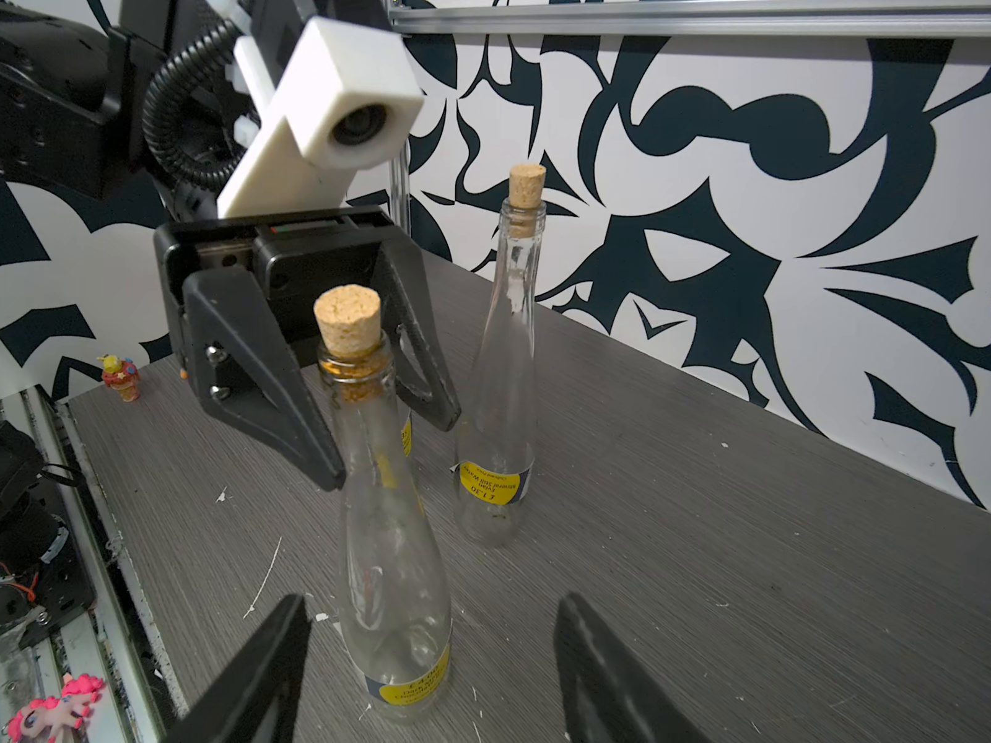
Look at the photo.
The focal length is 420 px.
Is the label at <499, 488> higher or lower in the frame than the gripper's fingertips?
Higher.
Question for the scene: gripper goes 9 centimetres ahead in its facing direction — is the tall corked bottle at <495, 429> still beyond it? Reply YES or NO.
YES.
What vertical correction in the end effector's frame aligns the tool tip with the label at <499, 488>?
15.3 centimetres down.
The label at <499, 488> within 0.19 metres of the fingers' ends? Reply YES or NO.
NO.
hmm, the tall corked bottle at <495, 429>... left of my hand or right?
Right.
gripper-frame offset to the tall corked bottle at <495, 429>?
4.2 centimetres right, 9.5 centimetres down, 21.4 centimetres forward.
